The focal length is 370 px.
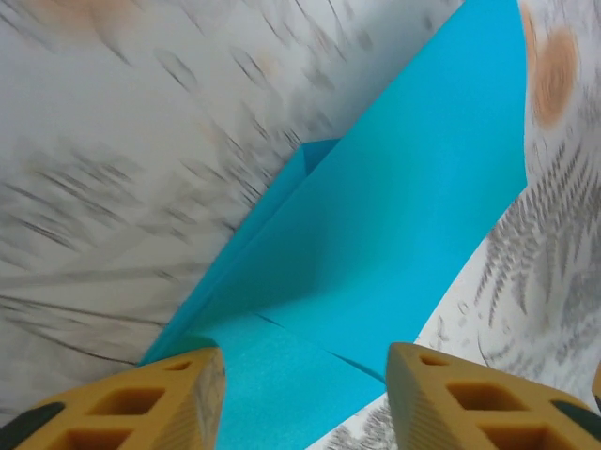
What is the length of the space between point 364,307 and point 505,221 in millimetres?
93

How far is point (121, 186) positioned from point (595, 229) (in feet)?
0.98

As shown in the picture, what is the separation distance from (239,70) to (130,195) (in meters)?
0.04

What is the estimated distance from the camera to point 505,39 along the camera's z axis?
125 mm

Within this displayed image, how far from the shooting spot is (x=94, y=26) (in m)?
0.06

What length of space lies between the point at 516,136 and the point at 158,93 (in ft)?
0.45

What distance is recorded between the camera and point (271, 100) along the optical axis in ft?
0.28

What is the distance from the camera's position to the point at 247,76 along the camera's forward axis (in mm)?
80

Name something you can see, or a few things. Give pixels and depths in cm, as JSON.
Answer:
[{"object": "paper", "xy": [394, 225], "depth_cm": 11.6}]

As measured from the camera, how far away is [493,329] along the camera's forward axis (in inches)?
7.60

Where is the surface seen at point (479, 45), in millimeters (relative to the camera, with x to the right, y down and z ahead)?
(59, -58, 118)

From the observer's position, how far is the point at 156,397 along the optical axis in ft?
0.23

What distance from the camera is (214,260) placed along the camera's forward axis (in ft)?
0.28

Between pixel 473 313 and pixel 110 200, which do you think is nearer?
pixel 110 200

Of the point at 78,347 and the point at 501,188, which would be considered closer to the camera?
the point at 78,347

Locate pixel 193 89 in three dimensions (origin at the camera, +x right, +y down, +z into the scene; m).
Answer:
(-0.021, -0.027, 0.074)

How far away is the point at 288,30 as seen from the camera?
0.270ft
